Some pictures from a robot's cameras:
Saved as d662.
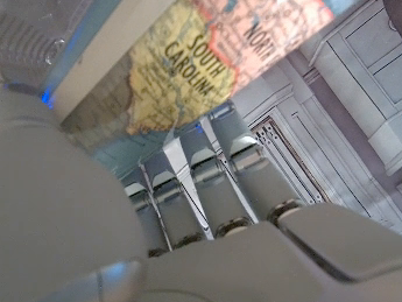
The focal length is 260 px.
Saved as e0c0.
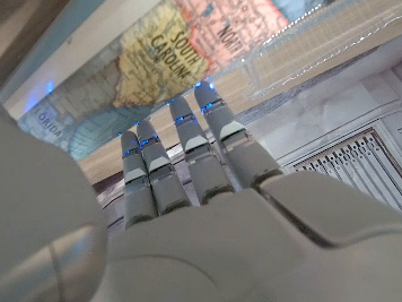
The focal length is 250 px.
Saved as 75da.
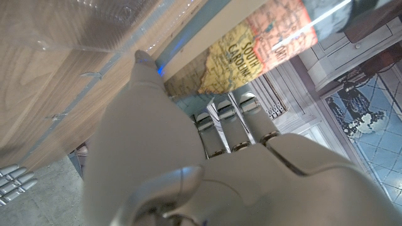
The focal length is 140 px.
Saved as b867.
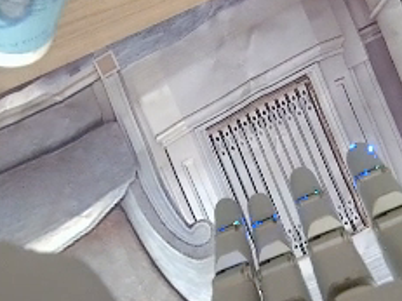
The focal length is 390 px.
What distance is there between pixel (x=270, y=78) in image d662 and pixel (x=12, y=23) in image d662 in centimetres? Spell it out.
Forty-two centimetres
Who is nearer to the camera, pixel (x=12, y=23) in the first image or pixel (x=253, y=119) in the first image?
Pixel (x=12, y=23) in the first image
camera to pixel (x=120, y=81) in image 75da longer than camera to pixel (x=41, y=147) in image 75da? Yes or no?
No
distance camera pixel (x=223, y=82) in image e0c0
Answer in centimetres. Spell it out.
Thirty-three centimetres
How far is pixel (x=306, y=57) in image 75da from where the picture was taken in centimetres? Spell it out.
Forty centimetres
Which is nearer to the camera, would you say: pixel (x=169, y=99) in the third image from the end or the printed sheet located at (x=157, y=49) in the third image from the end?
The printed sheet located at (x=157, y=49) in the third image from the end
